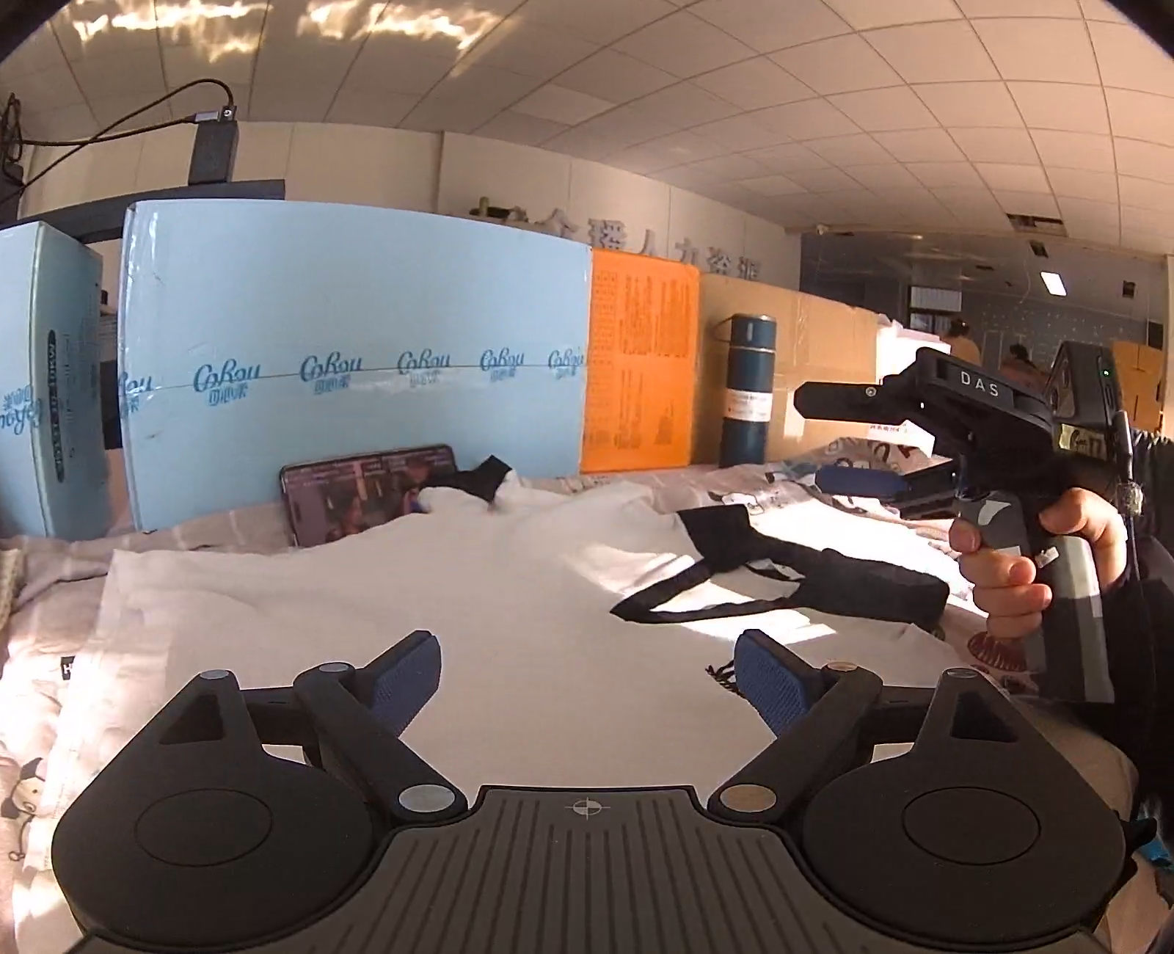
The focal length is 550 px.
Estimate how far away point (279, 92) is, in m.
2.403
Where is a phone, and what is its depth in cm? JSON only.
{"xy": [336, 498], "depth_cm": 36.3}
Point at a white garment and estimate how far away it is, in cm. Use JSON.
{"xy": [556, 693], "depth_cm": 24.6}
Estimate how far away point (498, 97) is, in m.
2.926
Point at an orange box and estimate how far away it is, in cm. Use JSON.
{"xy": [642, 343], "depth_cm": 52.9}
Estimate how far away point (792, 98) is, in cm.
245.5
